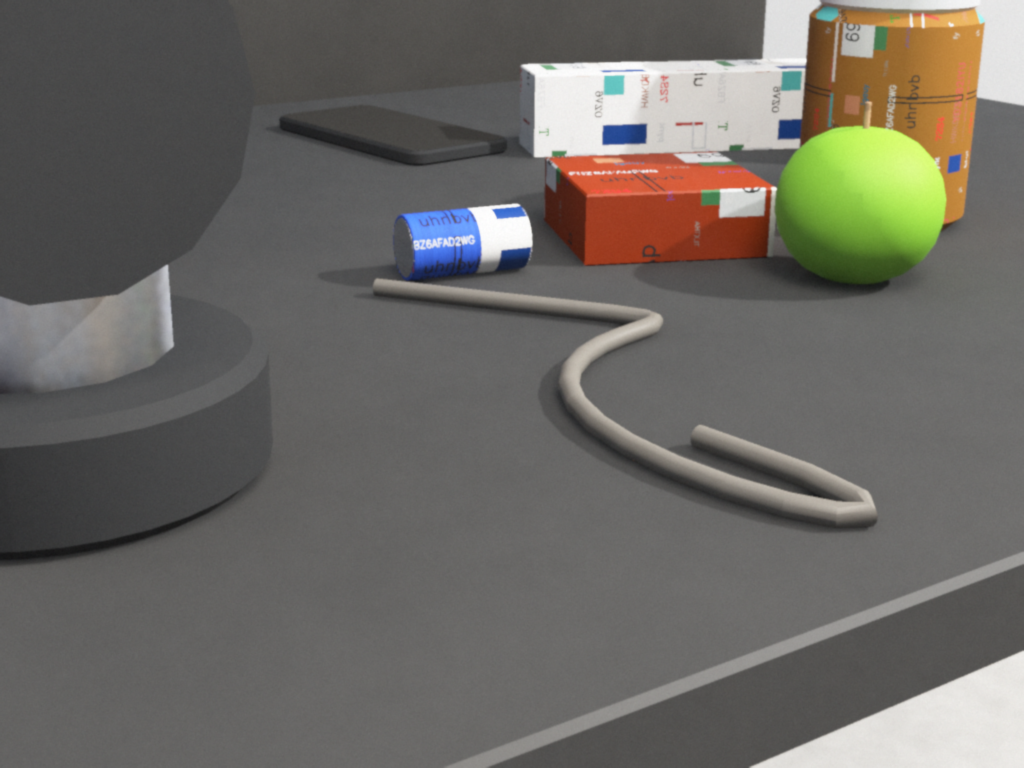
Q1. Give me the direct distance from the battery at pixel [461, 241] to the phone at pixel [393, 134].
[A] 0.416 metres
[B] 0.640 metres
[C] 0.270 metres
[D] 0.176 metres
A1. [C]

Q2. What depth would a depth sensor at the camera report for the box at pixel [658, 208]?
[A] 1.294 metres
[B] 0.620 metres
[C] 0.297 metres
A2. [B]

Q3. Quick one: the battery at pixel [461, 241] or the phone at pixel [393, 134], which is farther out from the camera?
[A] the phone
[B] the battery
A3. [A]

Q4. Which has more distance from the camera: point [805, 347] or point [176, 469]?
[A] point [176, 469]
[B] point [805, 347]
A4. [B]

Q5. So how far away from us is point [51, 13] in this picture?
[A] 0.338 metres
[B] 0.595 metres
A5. [A]

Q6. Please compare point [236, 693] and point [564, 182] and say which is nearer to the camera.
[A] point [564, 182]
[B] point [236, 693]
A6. [B]

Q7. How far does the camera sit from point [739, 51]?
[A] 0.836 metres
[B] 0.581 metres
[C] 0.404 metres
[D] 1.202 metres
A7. [D]

